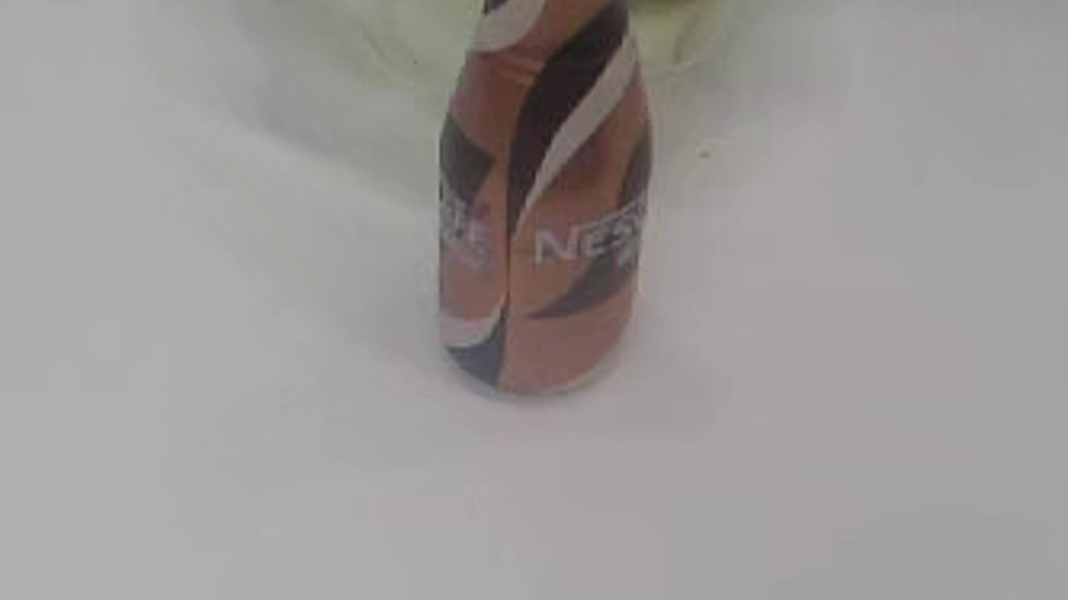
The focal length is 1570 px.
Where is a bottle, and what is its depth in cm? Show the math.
Pixel: (543, 139)
Edges: (457, 88), (643, 88)
Size in pixels = 643 - 457 = 186 px
True size ≈ 4.7 cm
Depth = focal length * true size / size in pixels = 1570 * 4.7 / 186 = 39.7 cm
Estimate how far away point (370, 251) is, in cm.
50.5
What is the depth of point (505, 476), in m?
0.445
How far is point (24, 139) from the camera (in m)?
0.543
